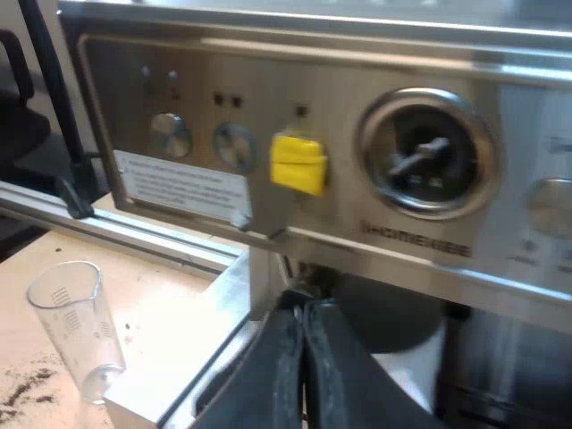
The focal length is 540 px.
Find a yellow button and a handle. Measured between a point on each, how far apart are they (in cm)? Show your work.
Yellow button: at (298, 161), depth ≈ 20.0 cm
Handle: at (9, 39), depth ≈ 142.0 cm
Difference across the image ≈ 86.6 cm
Depth difference = 142.0 − 20.0 = 122.0 cm
Straight-line distance = √(difference across the image² + depth difference²) = √(86.6² + 122.0²) = 149.6 cm
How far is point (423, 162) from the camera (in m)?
0.185
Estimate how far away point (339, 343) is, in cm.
9.6
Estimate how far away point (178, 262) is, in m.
0.585
